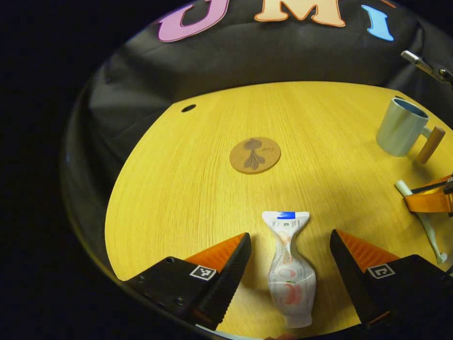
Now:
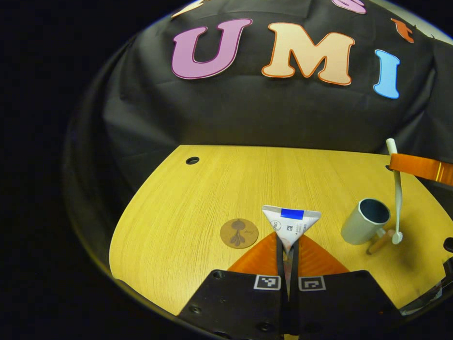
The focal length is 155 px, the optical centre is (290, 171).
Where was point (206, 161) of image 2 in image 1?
[204, 104]
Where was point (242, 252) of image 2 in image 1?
[263, 177]
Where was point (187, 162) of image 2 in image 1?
[182, 111]
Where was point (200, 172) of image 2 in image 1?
[199, 113]
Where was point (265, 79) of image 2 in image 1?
[259, 24]
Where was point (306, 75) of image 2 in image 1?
[300, 18]
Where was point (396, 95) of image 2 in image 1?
[391, 38]
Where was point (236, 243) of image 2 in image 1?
[252, 165]
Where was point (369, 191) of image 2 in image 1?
hidden
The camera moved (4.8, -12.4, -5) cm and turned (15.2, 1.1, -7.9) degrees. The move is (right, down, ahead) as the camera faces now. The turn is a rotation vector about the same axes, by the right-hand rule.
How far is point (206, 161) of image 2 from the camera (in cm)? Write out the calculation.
In image 1: (204, 104)
Lens distortion: too large to triangulate
Depth by eye ~ 51.1 cm
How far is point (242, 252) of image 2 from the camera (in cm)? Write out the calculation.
In image 1: (263, 177)
Lens distortion: too large to triangulate
Depth by eye ~ 25.4 cm
